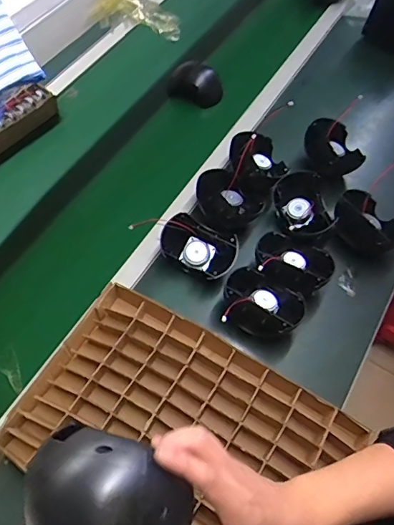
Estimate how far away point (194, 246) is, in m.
0.766
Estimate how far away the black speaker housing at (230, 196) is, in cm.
84.5
